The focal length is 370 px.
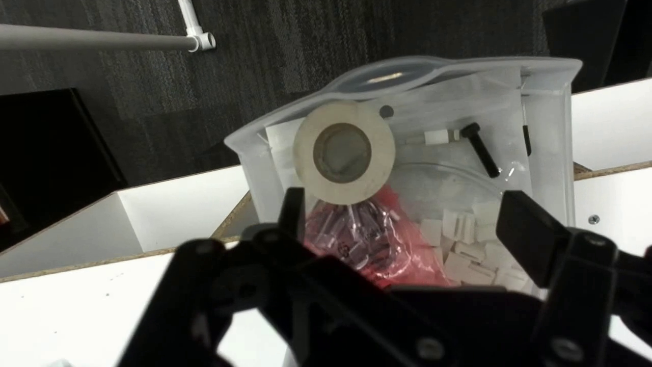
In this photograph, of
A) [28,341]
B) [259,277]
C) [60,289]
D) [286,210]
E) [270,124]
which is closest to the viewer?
[259,277]

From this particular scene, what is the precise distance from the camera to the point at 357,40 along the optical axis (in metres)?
0.980

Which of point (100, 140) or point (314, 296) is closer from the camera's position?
point (314, 296)

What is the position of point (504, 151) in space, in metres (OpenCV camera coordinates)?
(0.096, -0.018, 0.203)

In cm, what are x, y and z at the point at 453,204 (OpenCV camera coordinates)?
(7.2, 1.1, 21.2)

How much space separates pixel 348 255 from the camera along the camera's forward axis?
21.6 cm

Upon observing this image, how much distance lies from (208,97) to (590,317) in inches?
43.29

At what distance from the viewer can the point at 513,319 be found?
85 mm

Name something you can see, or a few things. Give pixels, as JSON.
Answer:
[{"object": "ring-shaped tape roll", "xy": [382, 152]}]

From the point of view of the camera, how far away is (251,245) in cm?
11.2

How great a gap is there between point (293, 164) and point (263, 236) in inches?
4.22

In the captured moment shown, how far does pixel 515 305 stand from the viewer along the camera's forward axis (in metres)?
0.090

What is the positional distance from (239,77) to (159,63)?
0.755ft

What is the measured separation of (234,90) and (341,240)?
3.038ft

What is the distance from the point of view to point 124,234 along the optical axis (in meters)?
0.631

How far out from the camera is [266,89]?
41.08 inches

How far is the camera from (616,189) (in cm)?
26.7

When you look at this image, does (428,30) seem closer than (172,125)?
Yes
